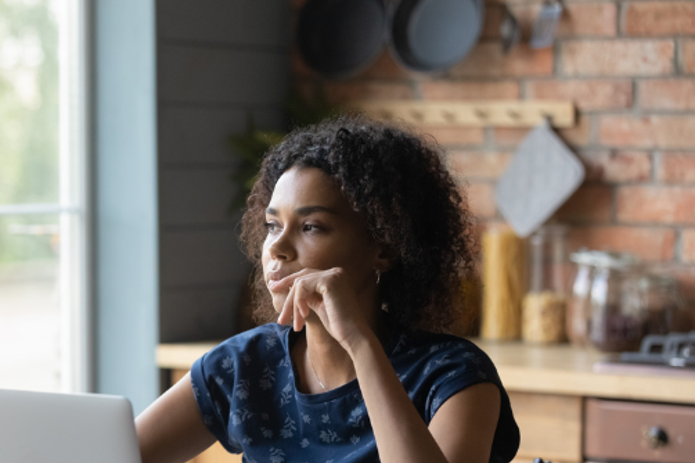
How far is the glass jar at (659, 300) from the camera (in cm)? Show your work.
Opposite edges: (661, 275), (661, 334)
Real size ≈ 11.6 cm
Size in pixels = 334 − 275 = 59 px
Focal length ≈ 2410 px
Depth = focal length × real size ÷ size in pixels = 2410 × 11.6 ÷ 59 = 473.8 cm
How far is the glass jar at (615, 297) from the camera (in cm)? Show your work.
Opposite edges: (616, 254), (615, 351)
Real size ≈ 19.1 cm
Size in pixels = √((616 − 615)² + (351 − 254)²) = 97 px
Depth = focal length × real size ÷ size in pixels = 2410 × 19.1 ÷ 97 = 474.5 cm
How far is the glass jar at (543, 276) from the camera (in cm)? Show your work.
Opposite edges: (545, 224), (543, 343)
Real size ≈ 25.5 cm
Size in pixels = √((545 − 543)² + (343 − 224)²) = 119 px
Depth = focal length × real size ÷ size in pixels = 2410 × 25.5 ÷ 119 = 516.4 cm
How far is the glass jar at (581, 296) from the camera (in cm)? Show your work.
Opposite edges: (583, 248), (577, 345)
Real size ≈ 19.4 cm
Size in pixels = √((583 − 577)² + (345 − 248)²) = 97 px
Depth = focal length × real size ÷ size in pixels = 2410 × 19.4 ÷ 97 = 482.0 cm
